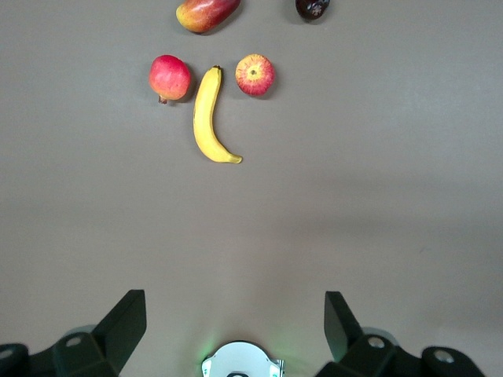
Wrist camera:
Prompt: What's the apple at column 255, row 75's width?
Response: 7.0 cm

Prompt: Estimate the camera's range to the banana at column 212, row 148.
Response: 60.8 cm

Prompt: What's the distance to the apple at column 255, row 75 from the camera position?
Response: 54.5 cm

